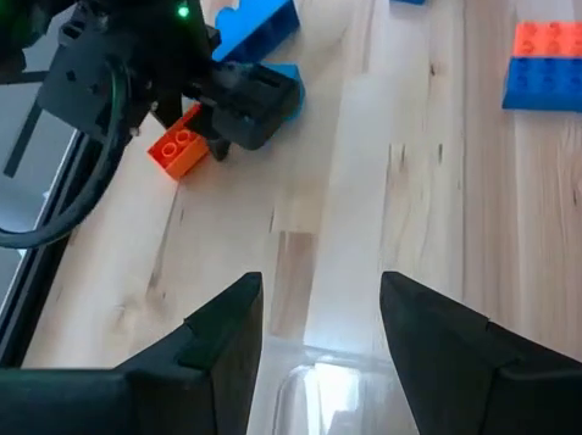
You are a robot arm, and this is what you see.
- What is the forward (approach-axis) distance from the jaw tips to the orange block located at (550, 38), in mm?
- 213 millimeters.
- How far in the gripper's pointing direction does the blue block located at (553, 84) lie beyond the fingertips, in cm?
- 18.7 centimeters.
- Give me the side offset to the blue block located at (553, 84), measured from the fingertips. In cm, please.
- Right by 17.2 centimeters.
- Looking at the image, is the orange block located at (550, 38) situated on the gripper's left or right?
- Right.
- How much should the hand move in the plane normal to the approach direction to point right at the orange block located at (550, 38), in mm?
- Right by 180 millimeters, then up by 84 millimeters.
